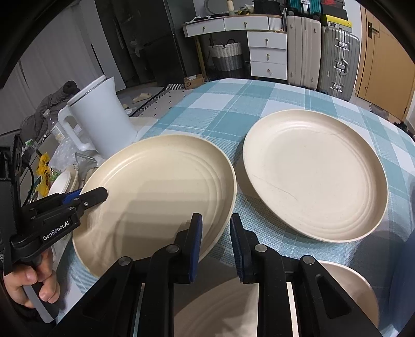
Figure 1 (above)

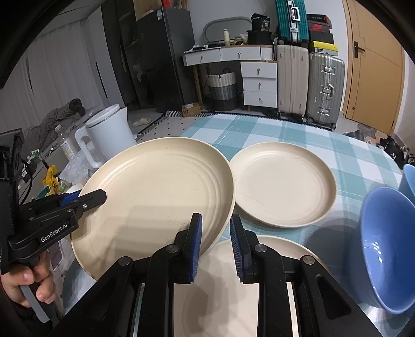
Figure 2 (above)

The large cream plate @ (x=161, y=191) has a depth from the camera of 6.9 inches.
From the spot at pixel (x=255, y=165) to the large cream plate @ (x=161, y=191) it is 8.5 inches.
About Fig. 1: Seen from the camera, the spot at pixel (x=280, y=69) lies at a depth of 48.5 inches.
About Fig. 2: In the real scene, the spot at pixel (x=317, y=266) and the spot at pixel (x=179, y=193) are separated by 5.9 inches, point to point.
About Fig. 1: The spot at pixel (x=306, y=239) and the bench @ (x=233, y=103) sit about 11.3 inches from each other.
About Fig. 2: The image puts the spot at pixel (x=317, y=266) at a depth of 2.2 inches.
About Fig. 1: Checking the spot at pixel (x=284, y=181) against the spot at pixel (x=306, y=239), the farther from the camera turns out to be the spot at pixel (x=284, y=181).
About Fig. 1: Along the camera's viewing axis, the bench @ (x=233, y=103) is 12.2 inches out.
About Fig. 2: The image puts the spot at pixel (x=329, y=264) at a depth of 6.7 inches.
